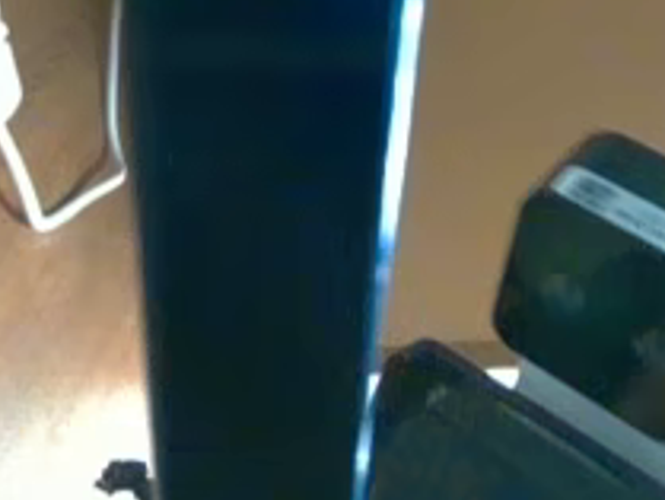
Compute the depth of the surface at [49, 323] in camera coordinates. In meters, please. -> About 0.70 meters.
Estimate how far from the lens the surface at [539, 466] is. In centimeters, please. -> 20 centimeters or so.
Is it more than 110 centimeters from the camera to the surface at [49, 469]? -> No.
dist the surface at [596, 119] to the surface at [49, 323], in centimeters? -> Around 55 centimeters.
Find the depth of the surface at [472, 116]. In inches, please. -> 38 inches.
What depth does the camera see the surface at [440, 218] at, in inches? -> Roughly 40 inches.
